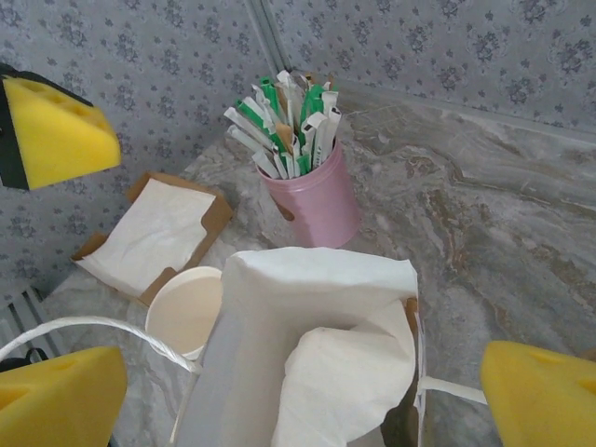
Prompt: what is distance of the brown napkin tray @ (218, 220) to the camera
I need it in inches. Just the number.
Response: 24.0

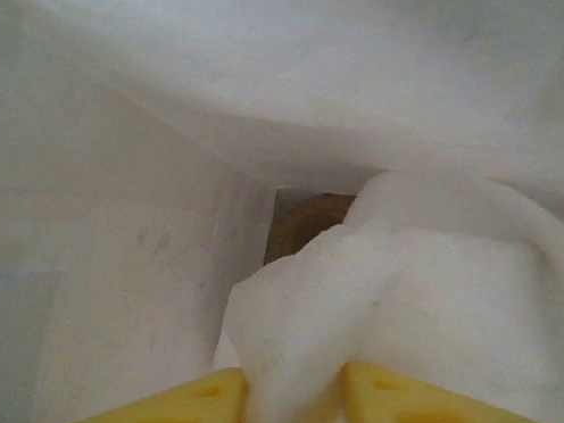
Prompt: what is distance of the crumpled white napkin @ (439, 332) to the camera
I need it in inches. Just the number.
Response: 3.4

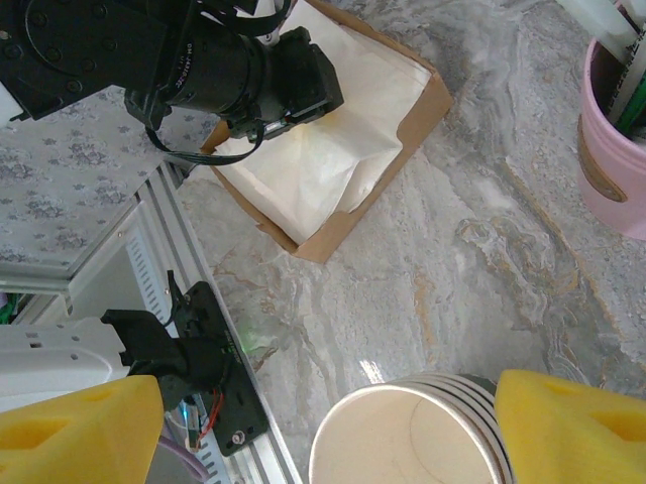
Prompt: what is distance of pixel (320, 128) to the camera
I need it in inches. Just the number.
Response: 16.0

